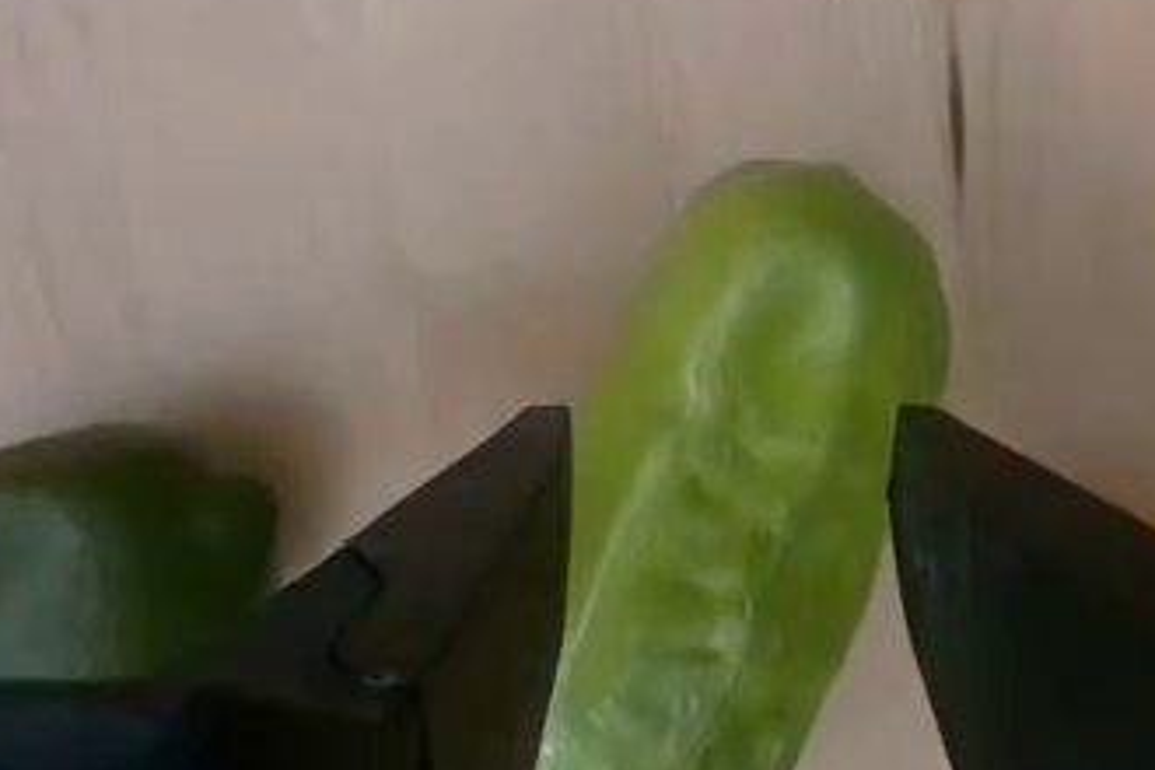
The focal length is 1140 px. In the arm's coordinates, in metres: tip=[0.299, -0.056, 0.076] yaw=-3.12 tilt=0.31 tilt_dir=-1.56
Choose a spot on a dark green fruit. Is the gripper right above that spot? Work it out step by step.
Dark green fruit: pixel (36, 558)
Where the gripper would land: (717, 387)
Error right in the picture ≈ -0.092 m
Error up in the picture ≈ -0.024 m
Picture right, in the arm's axes = (cos(yaw), sin(yaw)) = (cos(-3.12), sin(-3.12)) = (-1.000, -0.022)
Picture up, in the arm's axes = (-sin(yaw), cos(yaw)) = (0.022, -1.000)
Move = error right × picture right + error up × picture up = -0.092 × (-1.000, -0.022) + (-0.024) × (0.022, -1.000) = (0.091, 0.026) m
New position = tip + move = (0.299, -0.056) + (0.091, 0.026) = (0.390, -0.030) m
Distance to move = √(0.091² + 0.026²) = 0.095 m
Lined up (within 0.02 m)? 0.095 ≥ 0.02, so no
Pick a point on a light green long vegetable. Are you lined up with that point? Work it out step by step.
Light green long vegetable: pixel (733, 484)
Where the gripper would land: (717, 387)
Error right in the picture ≈ 0.003 m
Error up in the picture ≈ -0.012 m
Picture right, in the arm's axes = (cos(yaw), sin(yaw)) = (cos(-3.12), sin(-3.12)) = (-1.000, -0.022)
Picture up, in the arm's axes = (-sin(yaw), cos(yaw)) = (0.022, -1.000)
Move = error right × picture right + error up × picture up = 0.003 × (-1.000, -0.022) + (-0.012) × (0.022, -1.000) = (-0.003, 0.012) m
New position = tip + move = (0.299, -0.056) + (-0.003, 0.012) = (0.296, -0.044) m
Distance to move = √((-0.003)² + 0.012²) = 0.012 m
Lined up (within 0.02 m)? 0.012 < 0.02, so yes
